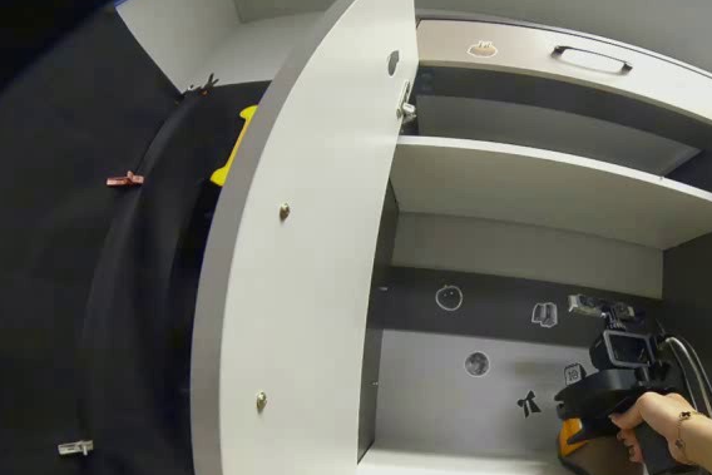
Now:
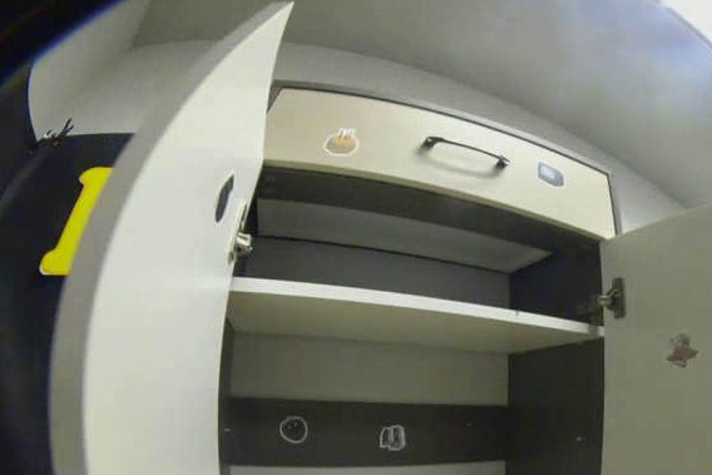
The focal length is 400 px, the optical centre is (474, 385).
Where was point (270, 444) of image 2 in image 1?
[424, 310]
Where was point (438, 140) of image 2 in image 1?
[566, 48]
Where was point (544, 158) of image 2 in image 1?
[668, 67]
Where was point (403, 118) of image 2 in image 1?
[532, 35]
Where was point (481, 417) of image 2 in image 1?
[634, 305]
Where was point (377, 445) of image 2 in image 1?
[529, 320]
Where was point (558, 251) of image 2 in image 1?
[699, 147]
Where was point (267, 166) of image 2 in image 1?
[421, 63]
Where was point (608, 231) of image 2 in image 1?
out of view
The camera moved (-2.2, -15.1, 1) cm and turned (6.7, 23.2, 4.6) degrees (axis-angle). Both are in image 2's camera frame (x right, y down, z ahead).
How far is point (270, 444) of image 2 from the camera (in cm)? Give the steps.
Same point in image 1: (424, 310)
Lens distortion: too large to triangulate
Estimated depth ≈ 56.2 cm
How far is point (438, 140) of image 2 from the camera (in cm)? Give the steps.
Same point in image 1: (566, 48)
Lens distortion: too large to triangulate
Estimated depth ≈ 41.5 cm
